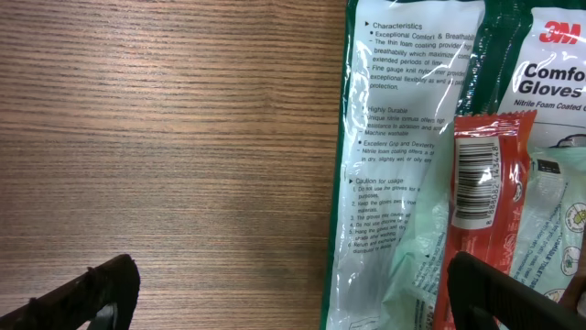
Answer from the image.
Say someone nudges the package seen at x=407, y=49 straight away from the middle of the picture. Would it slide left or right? Right.
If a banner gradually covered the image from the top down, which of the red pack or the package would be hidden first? The package.
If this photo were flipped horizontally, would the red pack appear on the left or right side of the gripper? Left.
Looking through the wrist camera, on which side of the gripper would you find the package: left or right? Right.
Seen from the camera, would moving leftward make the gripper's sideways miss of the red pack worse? Yes.
